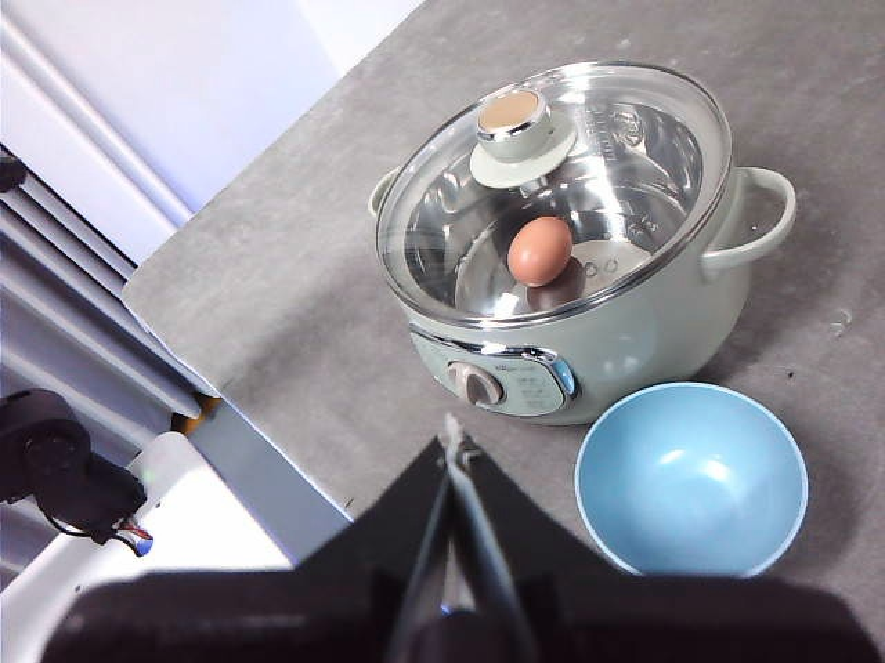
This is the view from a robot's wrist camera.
The answer for where the brown egg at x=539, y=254 is vertically in the image relative to the lid is down.
To come in line with the gripper, the brown egg has to travel across the image to the left.
In image coordinates, the gripper lies on the following side of the lid: left.
